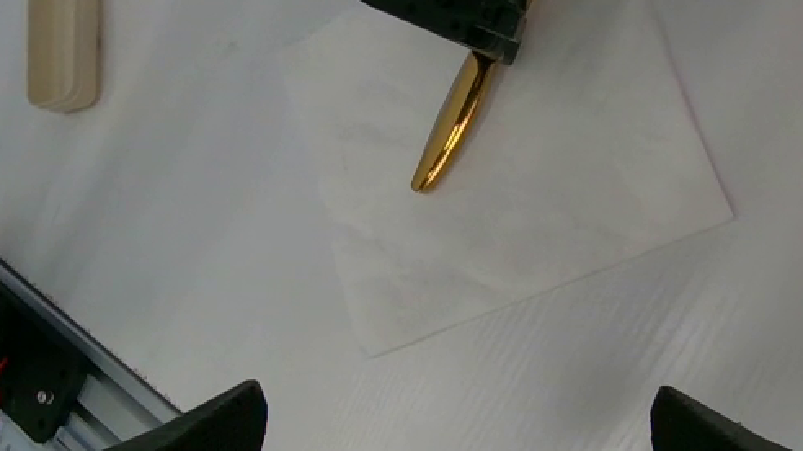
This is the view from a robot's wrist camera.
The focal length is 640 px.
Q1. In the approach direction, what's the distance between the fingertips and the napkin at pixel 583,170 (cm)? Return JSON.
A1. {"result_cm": 17.3}

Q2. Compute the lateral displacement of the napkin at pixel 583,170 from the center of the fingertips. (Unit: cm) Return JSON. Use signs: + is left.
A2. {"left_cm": -5.9}

